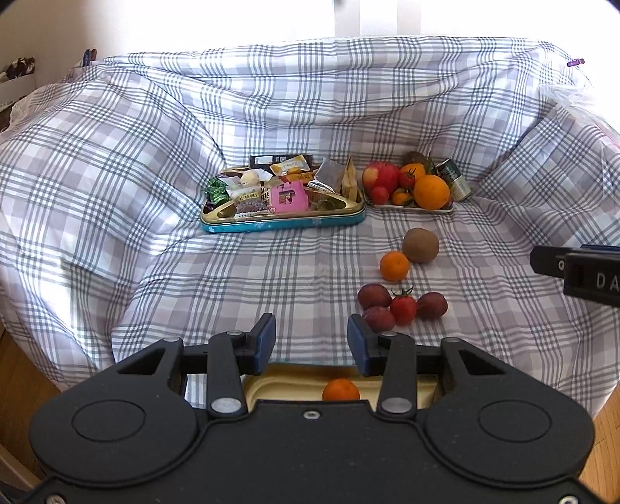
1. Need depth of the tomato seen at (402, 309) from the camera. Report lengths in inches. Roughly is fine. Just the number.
13
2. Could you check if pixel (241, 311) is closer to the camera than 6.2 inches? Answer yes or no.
No
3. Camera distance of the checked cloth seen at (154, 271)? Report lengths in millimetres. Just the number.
424
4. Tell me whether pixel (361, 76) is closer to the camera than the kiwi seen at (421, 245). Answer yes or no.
No
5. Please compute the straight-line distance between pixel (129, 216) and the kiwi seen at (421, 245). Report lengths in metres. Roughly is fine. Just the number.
0.46
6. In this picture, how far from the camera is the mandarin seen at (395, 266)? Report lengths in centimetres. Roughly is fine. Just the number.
39
